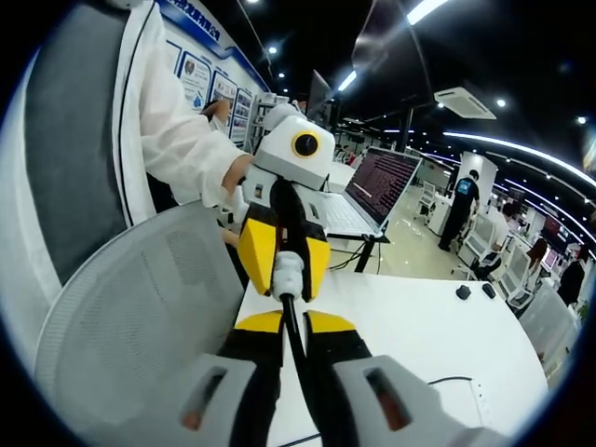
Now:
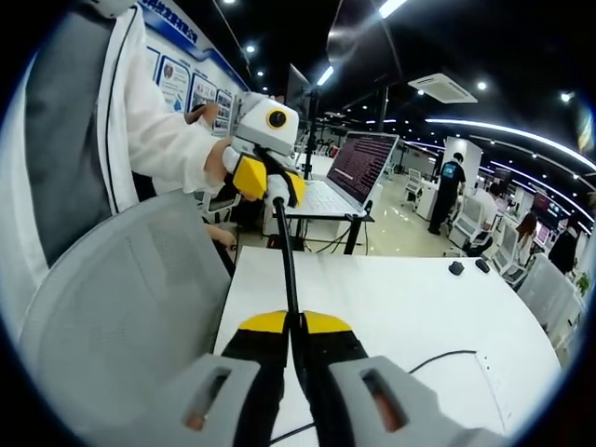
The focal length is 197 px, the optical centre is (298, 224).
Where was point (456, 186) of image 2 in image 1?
[470, 203]
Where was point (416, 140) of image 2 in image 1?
[433, 152]
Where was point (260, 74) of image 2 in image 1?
[281, 75]
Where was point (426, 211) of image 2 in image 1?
[437, 226]
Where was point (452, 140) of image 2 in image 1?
[468, 155]
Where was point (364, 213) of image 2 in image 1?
[380, 234]
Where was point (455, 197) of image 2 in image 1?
[468, 215]
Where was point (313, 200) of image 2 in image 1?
[331, 217]
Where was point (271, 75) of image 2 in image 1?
[292, 78]
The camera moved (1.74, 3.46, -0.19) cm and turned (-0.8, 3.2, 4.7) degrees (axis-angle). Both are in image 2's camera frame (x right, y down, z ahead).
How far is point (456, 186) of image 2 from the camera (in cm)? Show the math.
Same point in image 1: (470, 203)
Lens distortion: too large to triangulate
Depth by eye: about 260.4 cm
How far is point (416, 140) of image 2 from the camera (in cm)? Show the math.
Same point in image 1: (433, 152)
Lens distortion: too large to triangulate
Depth by eye: about 485.1 cm
